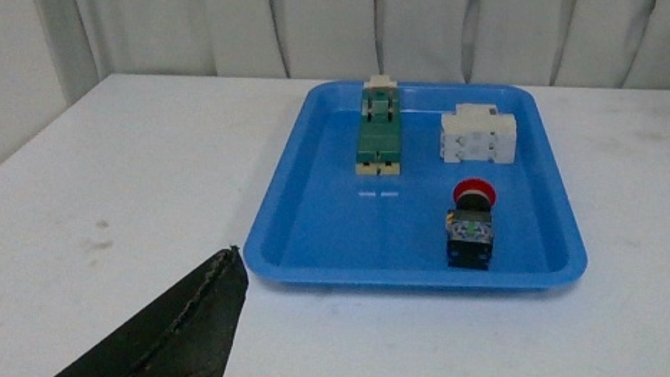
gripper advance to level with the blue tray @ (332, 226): 0.320 m
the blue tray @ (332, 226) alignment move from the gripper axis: left by 0.082 m, then down by 0.254 m
